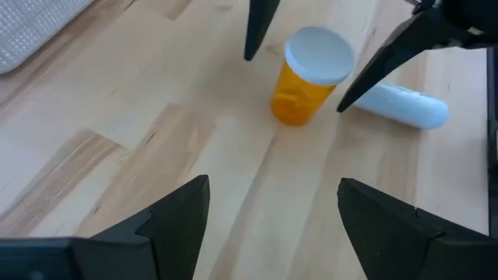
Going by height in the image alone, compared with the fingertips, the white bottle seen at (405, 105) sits higher.
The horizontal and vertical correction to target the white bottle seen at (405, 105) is 11.9 cm right and 1.3 cm up.
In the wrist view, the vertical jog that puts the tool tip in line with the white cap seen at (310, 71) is 4.4 cm up.
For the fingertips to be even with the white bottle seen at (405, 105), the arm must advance 11.1 cm.
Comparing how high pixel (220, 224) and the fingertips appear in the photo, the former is lower.
